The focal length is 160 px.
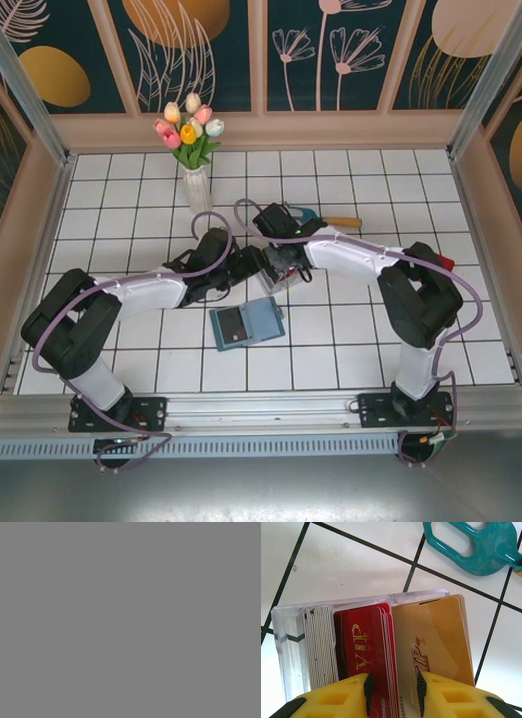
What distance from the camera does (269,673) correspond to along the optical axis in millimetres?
132

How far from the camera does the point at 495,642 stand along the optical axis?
16.7 cm

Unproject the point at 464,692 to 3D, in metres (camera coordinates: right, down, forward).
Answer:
(0.031, 0.030, 0.068)

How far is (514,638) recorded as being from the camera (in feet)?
0.560

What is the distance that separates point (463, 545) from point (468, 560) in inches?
0.75

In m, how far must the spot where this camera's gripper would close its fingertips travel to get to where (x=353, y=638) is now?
0.035

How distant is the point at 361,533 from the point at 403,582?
5.7cm

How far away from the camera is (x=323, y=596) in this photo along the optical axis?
139 millimetres

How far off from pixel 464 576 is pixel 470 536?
39 mm

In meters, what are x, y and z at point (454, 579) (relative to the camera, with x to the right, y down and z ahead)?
(0.062, -0.042, 0.159)

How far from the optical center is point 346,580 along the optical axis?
142 millimetres

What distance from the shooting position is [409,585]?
0.151 m

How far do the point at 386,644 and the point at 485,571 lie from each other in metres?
0.133

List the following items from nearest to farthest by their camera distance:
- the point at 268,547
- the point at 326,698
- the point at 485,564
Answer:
the point at 326,698 → the point at 268,547 → the point at 485,564

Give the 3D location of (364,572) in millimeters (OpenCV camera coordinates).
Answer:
(-25, -44, 144)

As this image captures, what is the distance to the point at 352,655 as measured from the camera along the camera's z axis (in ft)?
0.310

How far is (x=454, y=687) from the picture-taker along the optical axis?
7.1 centimetres

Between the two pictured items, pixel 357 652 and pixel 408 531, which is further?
pixel 408 531

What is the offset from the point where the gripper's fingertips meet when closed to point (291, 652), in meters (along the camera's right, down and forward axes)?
(-0.086, -0.009, 0.041)

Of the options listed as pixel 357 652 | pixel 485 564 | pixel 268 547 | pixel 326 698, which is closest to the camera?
pixel 326 698

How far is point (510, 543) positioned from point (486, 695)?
0.534ft

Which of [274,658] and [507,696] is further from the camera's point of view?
[507,696]

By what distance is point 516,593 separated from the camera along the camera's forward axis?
0.170 meters

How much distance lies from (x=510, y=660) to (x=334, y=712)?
186 mm

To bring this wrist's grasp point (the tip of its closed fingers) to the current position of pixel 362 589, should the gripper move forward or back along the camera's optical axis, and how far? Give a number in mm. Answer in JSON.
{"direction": "forward", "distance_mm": 51}

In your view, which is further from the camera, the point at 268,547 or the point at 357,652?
the point at 268,547

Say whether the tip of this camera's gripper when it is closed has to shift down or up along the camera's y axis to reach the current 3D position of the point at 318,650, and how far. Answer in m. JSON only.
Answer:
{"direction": "up", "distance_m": 0.019}
